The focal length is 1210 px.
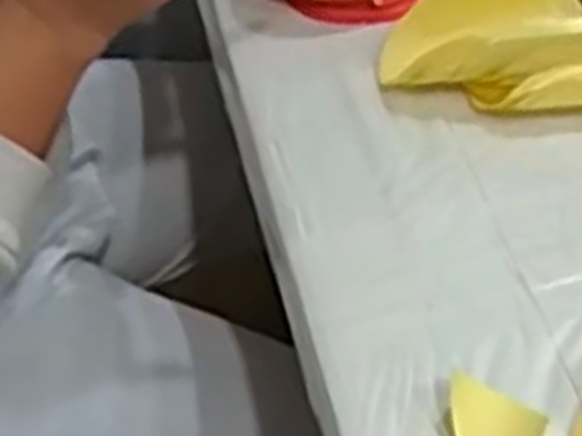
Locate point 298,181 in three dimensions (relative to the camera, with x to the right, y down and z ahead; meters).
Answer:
(0.005, -0.019, 0.649)

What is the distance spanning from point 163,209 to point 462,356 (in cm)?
42.9

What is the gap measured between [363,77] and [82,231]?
0.214 meters

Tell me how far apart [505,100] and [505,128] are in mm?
22

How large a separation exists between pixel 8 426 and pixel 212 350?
0.397ft

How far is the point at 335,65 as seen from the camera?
71.8 centimetres

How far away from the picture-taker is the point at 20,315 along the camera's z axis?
72.9 centimetres

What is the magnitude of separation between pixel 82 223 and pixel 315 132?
19.8 centimetres

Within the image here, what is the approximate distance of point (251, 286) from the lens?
98.2 cm

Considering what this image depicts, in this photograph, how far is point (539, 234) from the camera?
0.595 metres

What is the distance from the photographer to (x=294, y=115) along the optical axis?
692 millimetres

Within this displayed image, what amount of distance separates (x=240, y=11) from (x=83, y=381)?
9.46 inches

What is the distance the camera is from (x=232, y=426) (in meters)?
0.713

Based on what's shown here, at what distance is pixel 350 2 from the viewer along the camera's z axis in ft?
2.423

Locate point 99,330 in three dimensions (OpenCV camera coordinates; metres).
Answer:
(-0.111, 0.066, 0.745)

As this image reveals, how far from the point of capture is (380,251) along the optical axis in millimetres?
595

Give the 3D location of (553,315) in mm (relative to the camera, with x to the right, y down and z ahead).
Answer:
(120, 45, 548)

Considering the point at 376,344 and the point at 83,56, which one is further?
the point at 83,56

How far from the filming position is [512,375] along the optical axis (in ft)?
1.703
